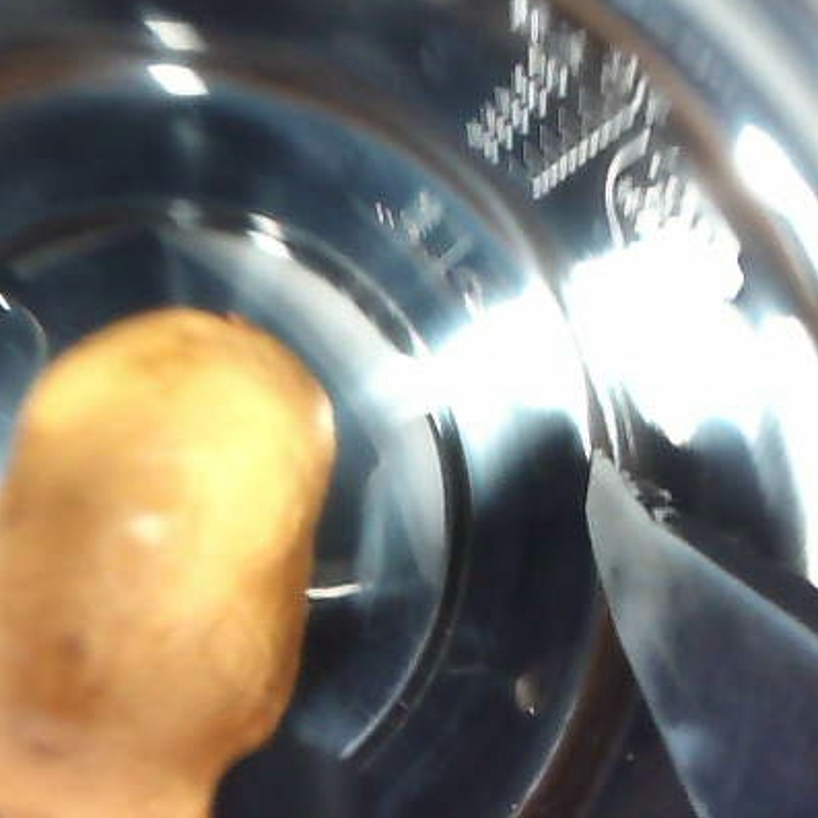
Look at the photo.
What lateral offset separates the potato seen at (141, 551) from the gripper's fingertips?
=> From here, 2.0 cm left.
